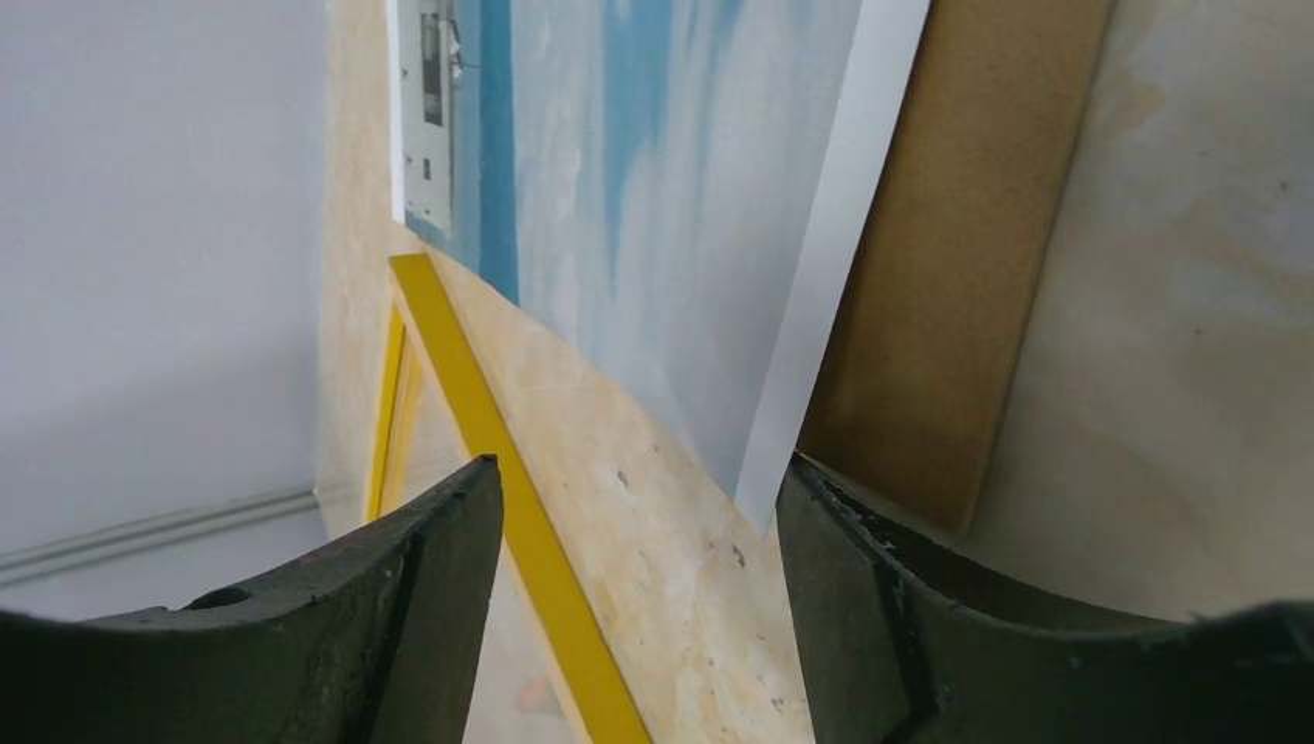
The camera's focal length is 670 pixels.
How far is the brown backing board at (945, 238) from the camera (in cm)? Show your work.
Physical span ≈ 3.1 cm
Edge pixels: (870, 216), (1039, 267)
Span in pixels = √((1039 - 870)² + (267 - 216)²) = 177 px
Distance from the camera = focal length · physical span / span in pixels = 670 · 3.1 / 177 = 11.7 cm
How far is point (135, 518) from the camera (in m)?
0.823
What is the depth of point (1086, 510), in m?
0.105
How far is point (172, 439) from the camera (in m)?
0.740
